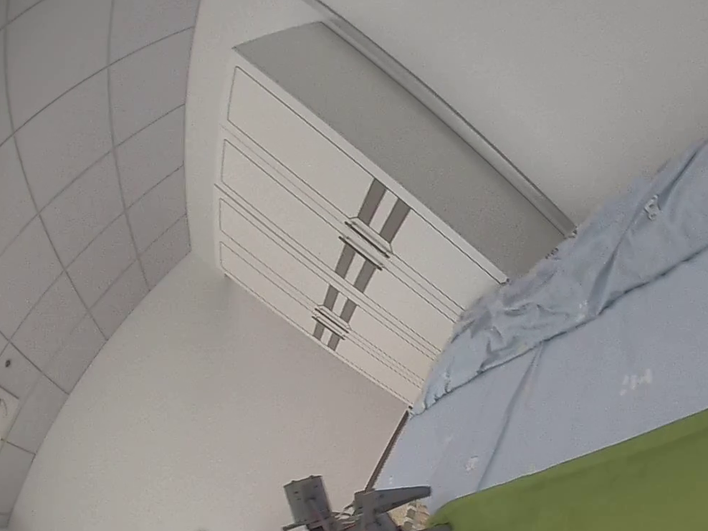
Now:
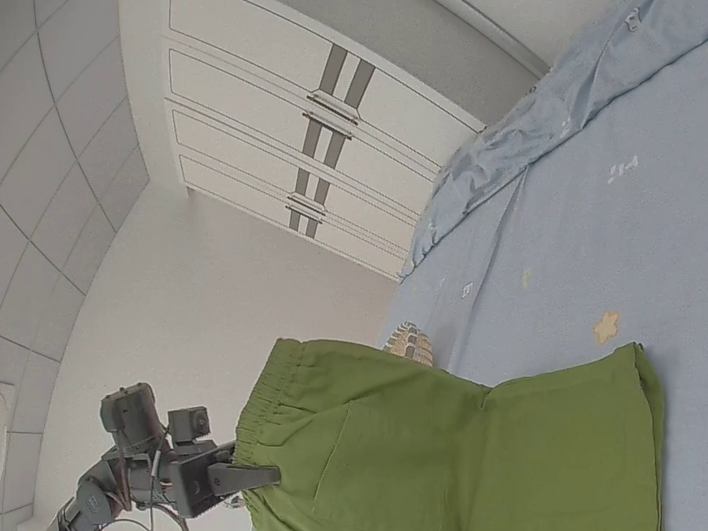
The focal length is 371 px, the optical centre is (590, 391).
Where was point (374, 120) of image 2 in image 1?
[404, 256]
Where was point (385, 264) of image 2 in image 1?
[401, 388]
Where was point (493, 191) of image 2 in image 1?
[508, 357]
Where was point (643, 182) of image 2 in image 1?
[655, 405]
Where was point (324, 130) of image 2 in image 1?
[358, 256]
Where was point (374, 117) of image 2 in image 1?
[404, 253]
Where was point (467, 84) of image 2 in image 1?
[494, 235]
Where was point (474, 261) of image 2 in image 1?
[482, 432]
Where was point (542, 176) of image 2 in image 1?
[556, 359]
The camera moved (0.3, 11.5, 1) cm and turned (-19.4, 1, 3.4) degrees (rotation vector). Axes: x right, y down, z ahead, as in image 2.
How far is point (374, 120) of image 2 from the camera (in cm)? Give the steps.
Same point in image 1: (404, 256)
Lens distortion: too large to triangulate
Estimated depth ≈ 114.0 cm
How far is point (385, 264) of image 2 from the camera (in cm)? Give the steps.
Same point in image 1: (401, 388)
Lens distortion: too large to triangulate
Estimated depth ≈ 219.8 cm
